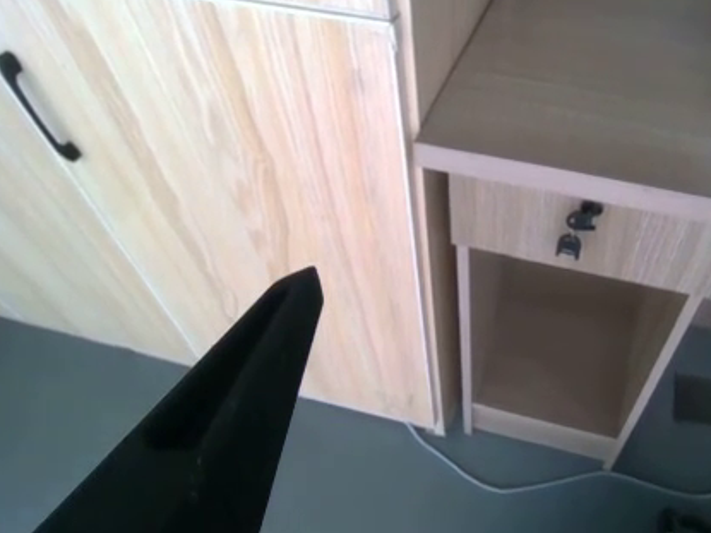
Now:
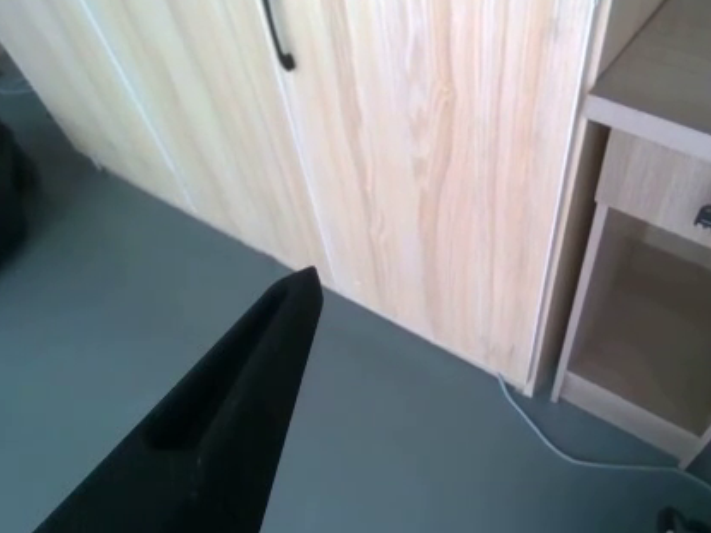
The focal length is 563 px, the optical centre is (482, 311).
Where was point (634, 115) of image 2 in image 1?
[469, 158]
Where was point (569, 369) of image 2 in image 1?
[475, 401]
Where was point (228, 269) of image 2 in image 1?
[80, 372]
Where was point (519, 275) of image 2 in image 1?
[396, 327]
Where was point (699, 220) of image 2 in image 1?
[561, 249]
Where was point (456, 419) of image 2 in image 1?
[370, 478]
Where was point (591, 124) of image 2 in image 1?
[427, 172]
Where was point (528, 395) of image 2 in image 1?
[440, 433]
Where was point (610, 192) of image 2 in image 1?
[466, 234]
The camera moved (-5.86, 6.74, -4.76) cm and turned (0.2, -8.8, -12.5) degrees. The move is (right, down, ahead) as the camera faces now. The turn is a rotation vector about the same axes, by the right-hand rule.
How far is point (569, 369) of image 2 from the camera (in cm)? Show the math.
In image 1: (475, 401)
Lens distortion: small
With the camera's turn undone = (475, 401) rotated by (-0.2, 8.8, 12.5) degrees = (542, 409)
Parallax in y = 409 - 369 = 40 px
Pixels from centre = 409 - 311 = 98 px
Depth = (focal length · move down - pixels from centre · move ahead) / parallax = (563 · 6.74 - 98 · (-4.76)) / 40 = (3794.62 - (-466.48)) / 40 = 4261.1 / 40 = 106.5 cm
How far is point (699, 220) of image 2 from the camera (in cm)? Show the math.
In image 1: (561, 249)
Lens distortion: small
With the camera's turn undone = (561, 249) rotated by (-0.2, 8.8, 12.5) degrees = (663, 278)
Parallax in y = 278 - 220 = 58 px
Pixels from centre = 278 - 311 = -33 px
Depth = (focal length · move down - pixels from centre · move ahead) / parallax = (563 · 6.74 - (-33) · (-4.76)) / 58 = (3794.62 - 157.08) / 58 = 3637.54 / 58 = 62.7 cm
